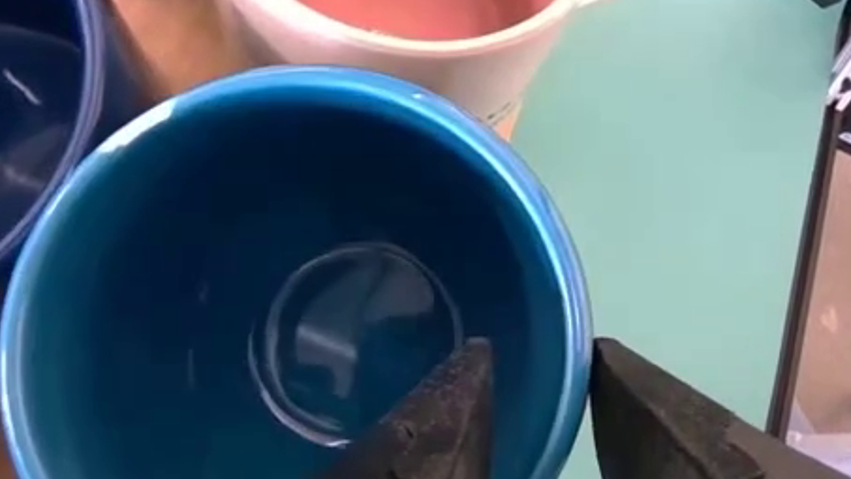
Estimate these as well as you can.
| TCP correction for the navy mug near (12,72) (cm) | 14.7 to the left, then 4.6 up |
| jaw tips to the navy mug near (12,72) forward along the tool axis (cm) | 8.4 |
